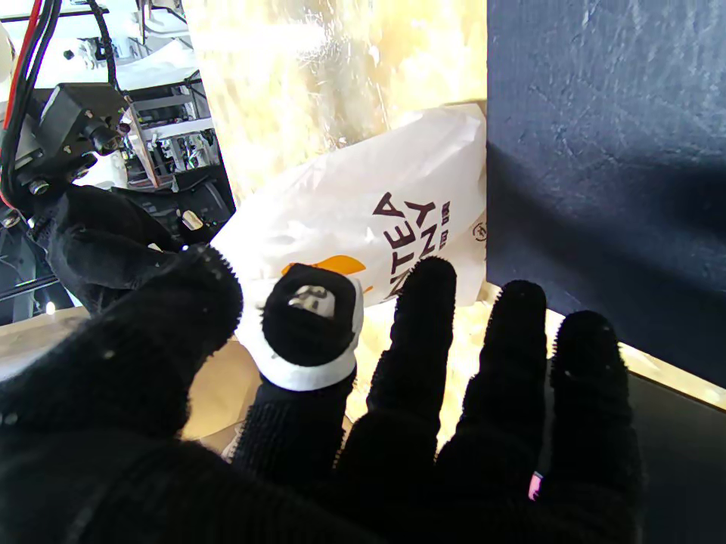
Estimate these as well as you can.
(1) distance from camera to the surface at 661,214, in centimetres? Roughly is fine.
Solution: 13 centimetres
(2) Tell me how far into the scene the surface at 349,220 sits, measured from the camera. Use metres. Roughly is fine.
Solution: 0.16 metres
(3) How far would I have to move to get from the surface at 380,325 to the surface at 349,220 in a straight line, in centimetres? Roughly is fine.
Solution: 25 centimetres
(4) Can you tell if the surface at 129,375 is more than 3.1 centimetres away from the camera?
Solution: Yes
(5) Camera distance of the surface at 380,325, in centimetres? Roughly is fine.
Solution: 40 centimetres
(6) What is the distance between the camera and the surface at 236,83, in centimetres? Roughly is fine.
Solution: 55 centimetres
